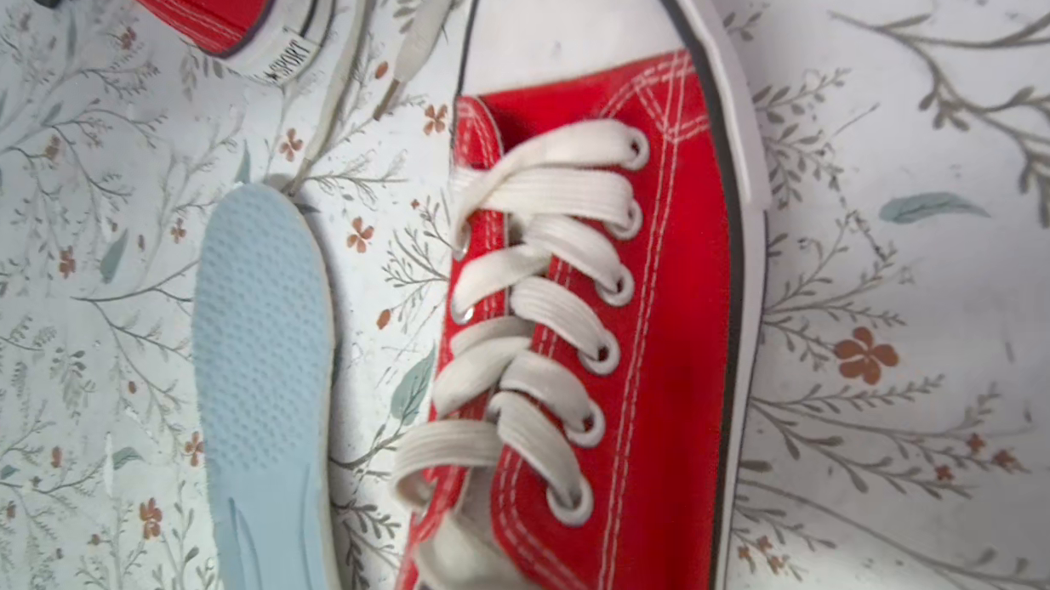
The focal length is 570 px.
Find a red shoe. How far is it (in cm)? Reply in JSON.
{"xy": [567, 465], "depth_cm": 10.7}
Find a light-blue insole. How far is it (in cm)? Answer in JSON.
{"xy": [261, 330], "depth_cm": 24.3}
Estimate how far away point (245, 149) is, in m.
0.271
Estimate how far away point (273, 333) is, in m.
0.240
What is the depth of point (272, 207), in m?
0.244
